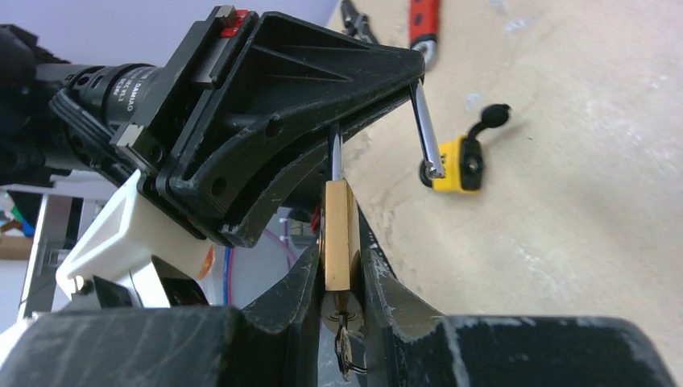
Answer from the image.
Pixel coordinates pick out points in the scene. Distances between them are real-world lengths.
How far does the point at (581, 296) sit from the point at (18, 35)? Taking depth into account, the point at (18, 35) and the point at (581, 296) are 34.0 centimetres apart.
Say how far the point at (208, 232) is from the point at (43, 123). The point at (208, 232) and the point at (43, 123) sit about 9.7 centimetres from each other.
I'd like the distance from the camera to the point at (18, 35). The camera sees the point at (18, 35) at a depth of 15.1 centimetres.
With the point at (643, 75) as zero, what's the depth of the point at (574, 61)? The front-to-back separation from the point at (643, 75) back to the point at (574, 61) is 3.5 centimetres.
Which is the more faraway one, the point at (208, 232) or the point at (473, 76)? In terms of distance to the camera, between the point at (208, 232) and the point at (473, 76) the larger belongs to the point at (473, 76).
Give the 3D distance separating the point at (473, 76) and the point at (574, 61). The straight-line distance between the point at (473, 76) and the point at (574, 61) is 8.7 centimetres.
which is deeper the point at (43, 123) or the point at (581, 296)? Of the point at (43, 123) and the point at (581, 296), the camera is farther from the point at (581, 296).
